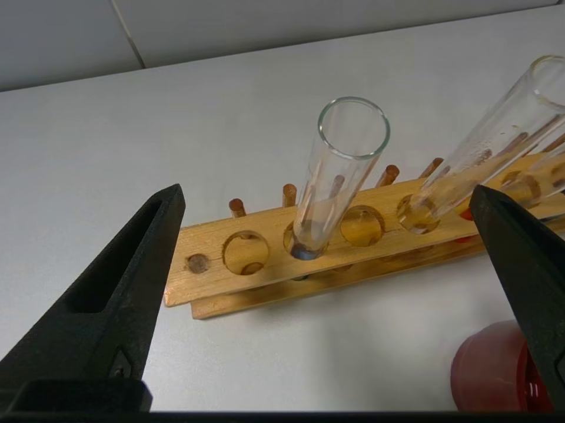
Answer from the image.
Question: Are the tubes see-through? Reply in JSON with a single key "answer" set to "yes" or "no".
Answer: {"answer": "yes"}

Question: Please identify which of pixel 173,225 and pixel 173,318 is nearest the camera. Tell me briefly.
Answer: In the depth comparison of pixel 173,225 and pixel 173,318, the closer one is pixel 173,225.

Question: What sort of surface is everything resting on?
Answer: A plain, whitish flat surface

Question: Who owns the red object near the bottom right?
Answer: I can't tell who owns it from the photo.

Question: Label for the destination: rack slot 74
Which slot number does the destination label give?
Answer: Slot 74

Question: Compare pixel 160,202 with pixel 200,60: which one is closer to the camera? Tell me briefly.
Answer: Looking at pixel 160,202 and pixel 200,60, what sits nearer the lens is pixel 160,202.

